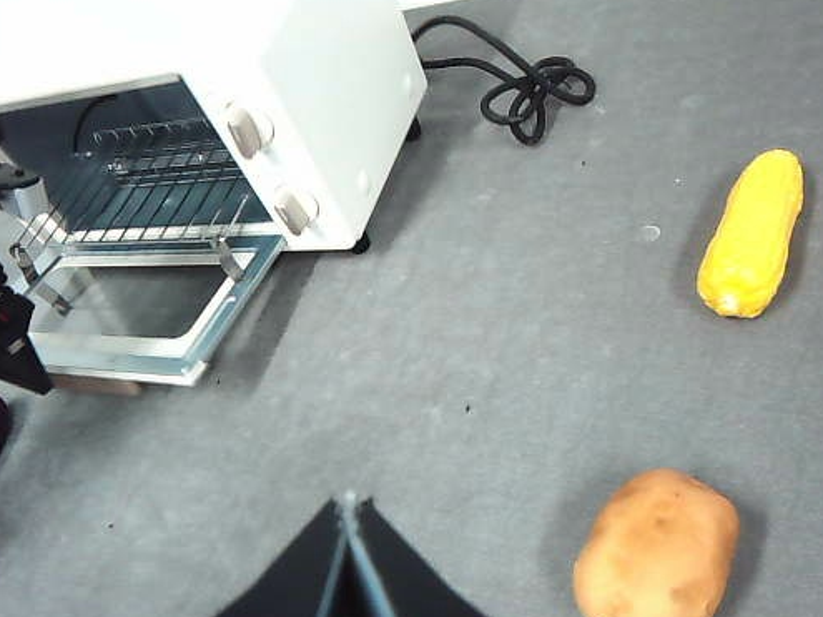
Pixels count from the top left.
Rotating the image by a full turn, which half holds the potato, right or left? Format: JSON
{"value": "right"}
If each half of the frame held a separate inventory, which half's inventory, left or right, would be missing the corn? Format: JSON
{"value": "left"}
If you cropped rows off the top of the photo one at a time, which of the corn or the potato would disappear first? Format: JSON
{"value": "the corn"}
